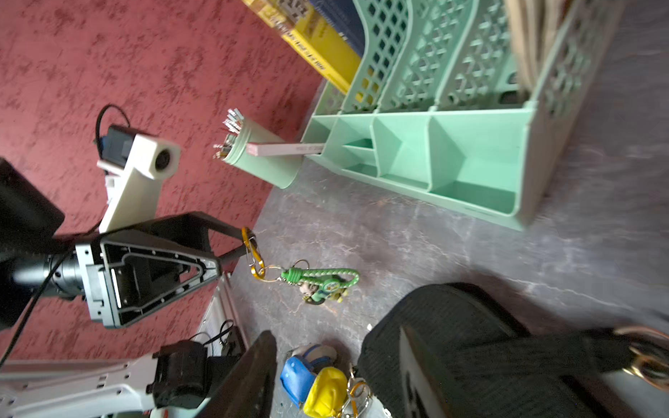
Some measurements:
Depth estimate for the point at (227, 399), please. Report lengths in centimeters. About 6.4cm
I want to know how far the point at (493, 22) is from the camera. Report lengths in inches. About 9.9in
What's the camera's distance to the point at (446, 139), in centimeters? About 25.3cm
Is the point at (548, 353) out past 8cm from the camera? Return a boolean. True
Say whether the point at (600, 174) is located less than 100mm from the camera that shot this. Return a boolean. False
